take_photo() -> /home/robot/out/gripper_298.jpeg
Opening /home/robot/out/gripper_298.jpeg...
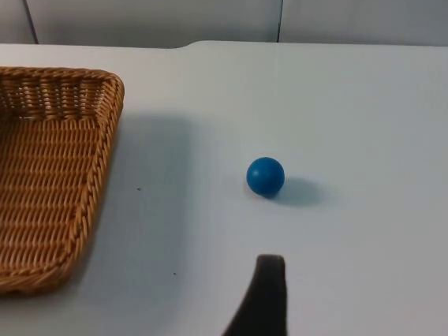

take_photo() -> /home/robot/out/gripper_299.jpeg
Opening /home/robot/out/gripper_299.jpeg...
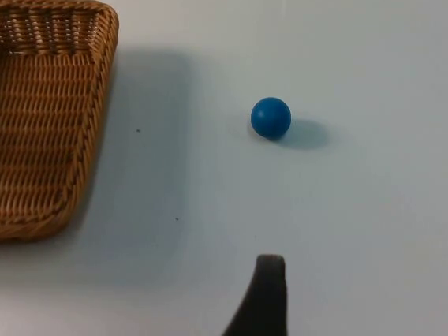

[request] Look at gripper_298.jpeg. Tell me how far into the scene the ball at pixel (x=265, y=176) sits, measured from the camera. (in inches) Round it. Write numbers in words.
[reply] twenty-one inches
